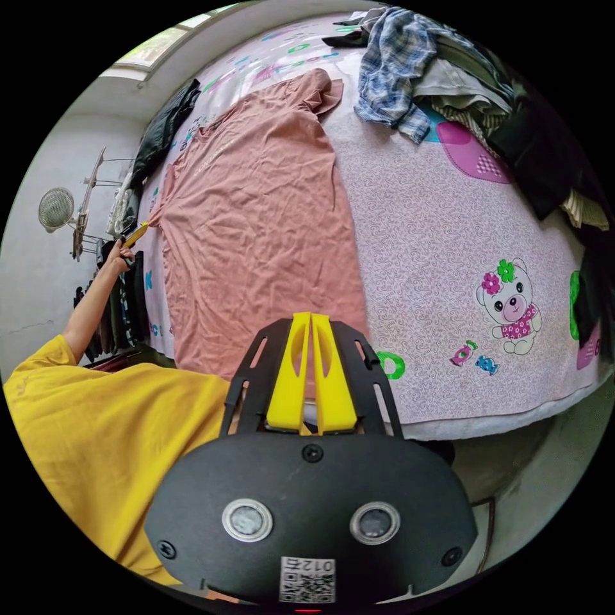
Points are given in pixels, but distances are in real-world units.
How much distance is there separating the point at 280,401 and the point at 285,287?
201 mm

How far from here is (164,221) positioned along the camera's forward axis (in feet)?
1.294

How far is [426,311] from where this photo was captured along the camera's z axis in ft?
0.604

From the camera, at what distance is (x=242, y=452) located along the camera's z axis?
4.2 cm

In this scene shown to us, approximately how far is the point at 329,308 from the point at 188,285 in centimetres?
33.8

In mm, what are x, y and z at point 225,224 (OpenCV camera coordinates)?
(-152, -160, 282)

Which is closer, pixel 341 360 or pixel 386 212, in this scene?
pixel 341 360

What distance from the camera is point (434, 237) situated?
0.171 m

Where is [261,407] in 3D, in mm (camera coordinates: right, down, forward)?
(-18, 35, 61)

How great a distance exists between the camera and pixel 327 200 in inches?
8.37

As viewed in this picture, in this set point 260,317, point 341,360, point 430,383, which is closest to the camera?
point 341,360

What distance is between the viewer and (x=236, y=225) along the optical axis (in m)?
0.274

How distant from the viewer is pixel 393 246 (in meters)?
0.192

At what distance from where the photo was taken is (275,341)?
0.091 meters

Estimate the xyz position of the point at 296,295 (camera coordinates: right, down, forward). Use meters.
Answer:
(-0.017, -0.025, 0.245)

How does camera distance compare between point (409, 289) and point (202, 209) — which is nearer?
point (409, 289)

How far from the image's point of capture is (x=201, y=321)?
0.340 meters

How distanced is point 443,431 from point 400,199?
325 millimetres

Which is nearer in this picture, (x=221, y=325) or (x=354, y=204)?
(x=354, y=204)

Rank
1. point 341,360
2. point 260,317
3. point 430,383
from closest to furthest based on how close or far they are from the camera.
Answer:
point 341,360 → point 430,383 → point 260,317

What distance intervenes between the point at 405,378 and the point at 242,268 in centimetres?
28.9

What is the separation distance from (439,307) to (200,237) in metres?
0.429

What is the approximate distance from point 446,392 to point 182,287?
546 millimetres
